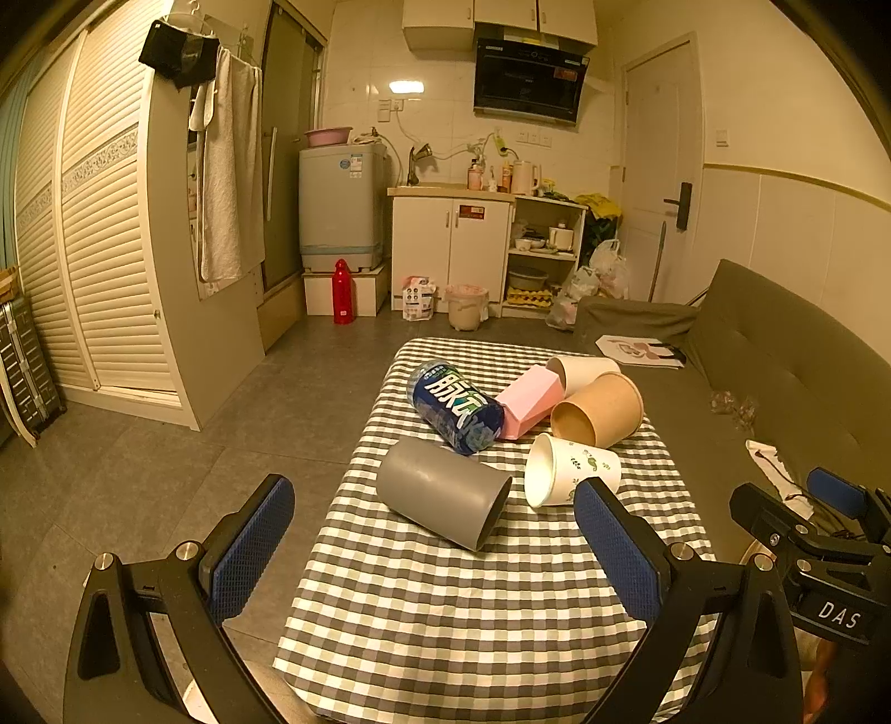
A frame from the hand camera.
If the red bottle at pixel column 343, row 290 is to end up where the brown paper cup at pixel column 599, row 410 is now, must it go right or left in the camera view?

right

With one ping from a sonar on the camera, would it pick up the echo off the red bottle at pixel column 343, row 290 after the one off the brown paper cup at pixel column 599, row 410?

yes

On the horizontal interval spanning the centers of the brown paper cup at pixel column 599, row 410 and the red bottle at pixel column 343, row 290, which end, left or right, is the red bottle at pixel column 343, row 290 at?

left

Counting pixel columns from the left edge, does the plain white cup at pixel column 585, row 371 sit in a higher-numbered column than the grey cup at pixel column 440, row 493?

yes

